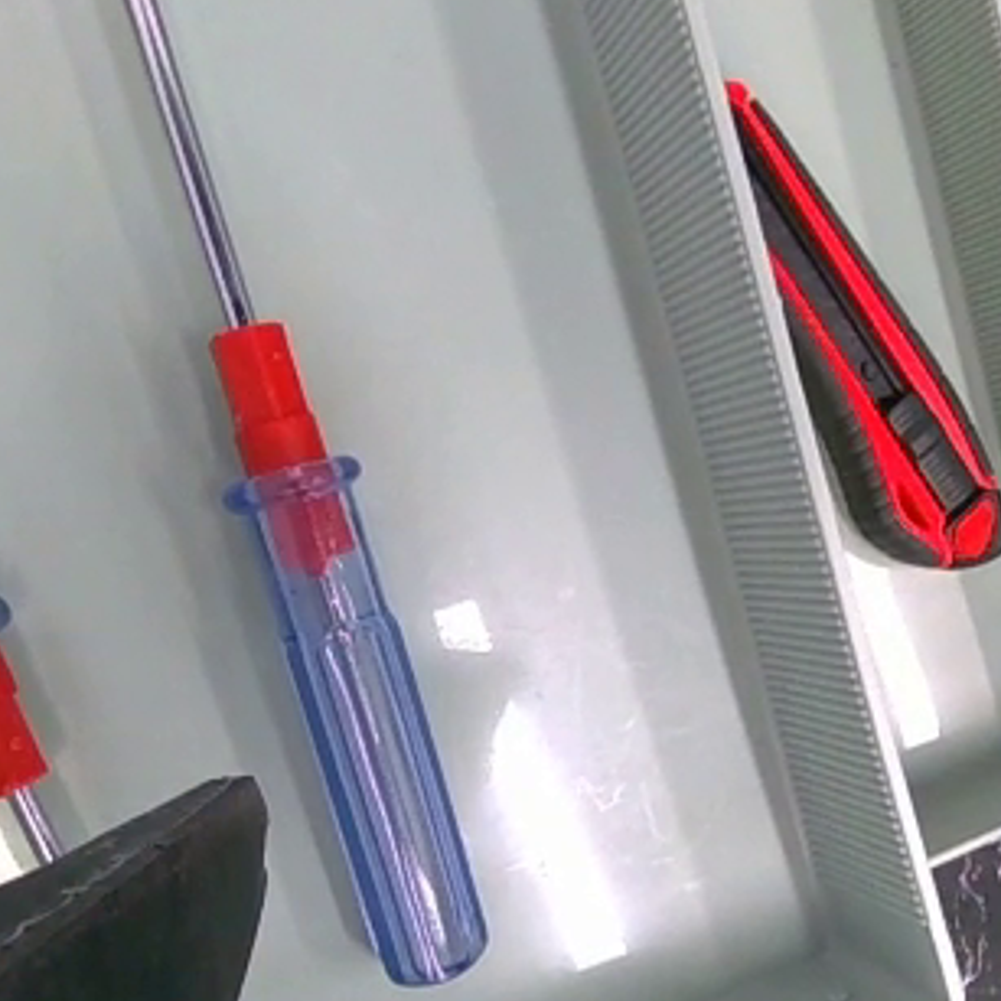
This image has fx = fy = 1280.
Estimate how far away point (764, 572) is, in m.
0.249
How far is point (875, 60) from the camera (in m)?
0.341
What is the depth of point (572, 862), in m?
0.254
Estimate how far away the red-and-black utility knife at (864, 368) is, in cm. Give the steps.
Real size ≈ 13.8 cm
Endpoints: (733, 79), (955, 569)
Apparent size = √((955 − 733)² + (569 − 79)²) = 538 px
Distance = focal length × real size / apparent size = 1280 × 13.8 / 538 = 32.8 cm
